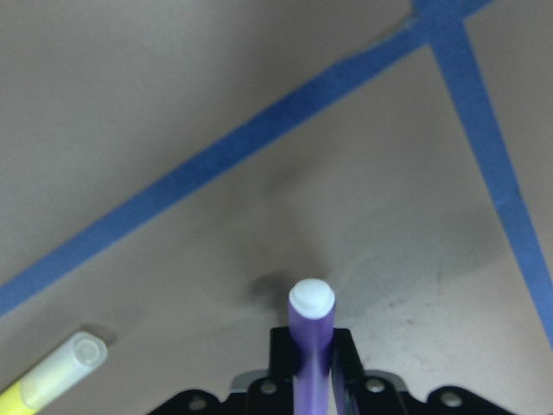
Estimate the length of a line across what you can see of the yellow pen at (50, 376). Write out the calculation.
Actual span ≈ 1.5 cm
Opposite edges: (39, 362), (63, 392)
Span in pixels = √((63 - 39)² + (392 - 362)²) = 38 px
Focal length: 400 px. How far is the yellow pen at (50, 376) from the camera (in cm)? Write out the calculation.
Distance from the camera = focal length · actual span / span in pixels = 400 · 1.5 / 38 = 15.8 cm
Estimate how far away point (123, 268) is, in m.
0.143
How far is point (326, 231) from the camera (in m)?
0.143
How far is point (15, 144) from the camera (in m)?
0.116
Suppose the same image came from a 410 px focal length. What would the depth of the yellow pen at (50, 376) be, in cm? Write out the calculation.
Distance from the camera = focal length · actual span / span in pixels = 410 · 1.5 / 38 = 16.2 cm
